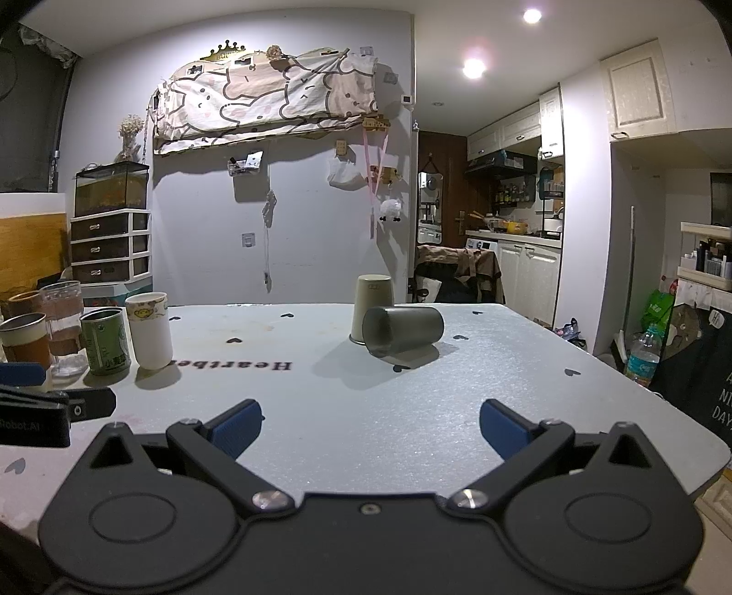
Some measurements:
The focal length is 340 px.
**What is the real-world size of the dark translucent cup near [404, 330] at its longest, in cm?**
Approximately 12.7 cm

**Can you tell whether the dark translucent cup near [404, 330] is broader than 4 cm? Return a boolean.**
True

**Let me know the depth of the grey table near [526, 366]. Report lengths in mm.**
Approximately 456 mm

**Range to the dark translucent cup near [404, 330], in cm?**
Approximately 47.3 cm

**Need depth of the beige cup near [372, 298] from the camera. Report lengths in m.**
Approximately 0.527 m

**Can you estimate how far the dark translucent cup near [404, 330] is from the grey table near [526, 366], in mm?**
Approximately 188 mm

